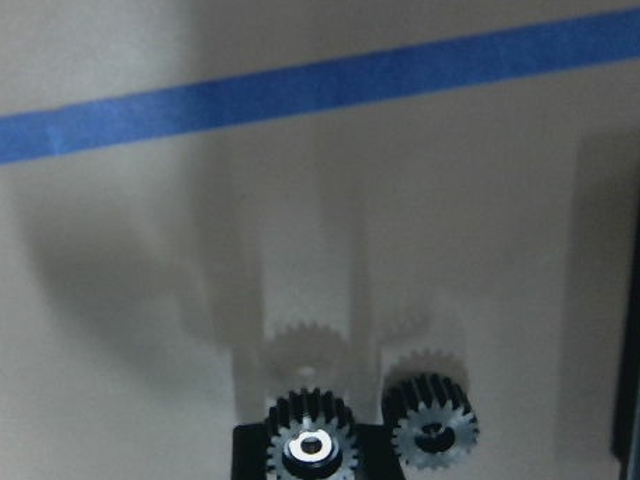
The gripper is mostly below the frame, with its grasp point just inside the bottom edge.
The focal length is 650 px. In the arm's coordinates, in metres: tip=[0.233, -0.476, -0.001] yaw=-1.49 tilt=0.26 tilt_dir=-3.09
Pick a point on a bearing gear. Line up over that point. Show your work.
Bearing gear: pixel (313, 454)
Going straight down, the gripper lands at: (309, 466)
Gap right in the picture ≈ 0.001 m
Gap up in the picture ≈ 0.007 m
Picture right, in the arm's axes = (cos(yaw), sin(yaw)) = (cos(-1.49), sin(-1.49)) = (0.081, -0.997)
Picture up, in the arm's axes = (-sin(yaw), cos(yaw)) = (0.997, 0.081)
Move = gap right * picture right + gap up * picture up = 0.001 * (0.081, -0.997) + 0.007 * (0.997, 0.081) = (0.007, 0.000) m
Goal = tip + move = (0.233, -0.476) + (0.007, 0.000) = (0.240, -0.476) m
Distance to move = sqrt(0.007^2 + 0.000^2) = 0.007 m
Already lined up (within 0.02 m)? 0.007 < 0.02, so yes
